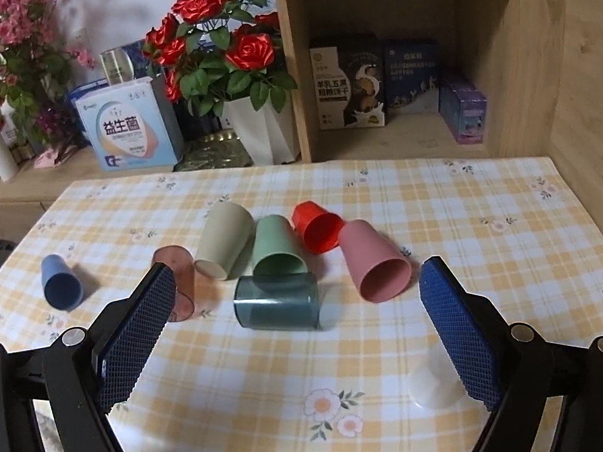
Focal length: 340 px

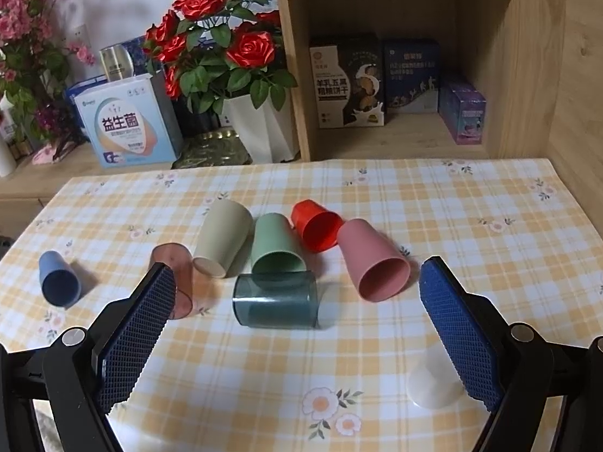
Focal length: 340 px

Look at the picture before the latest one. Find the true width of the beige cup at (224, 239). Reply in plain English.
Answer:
My estimate is 64 mm.
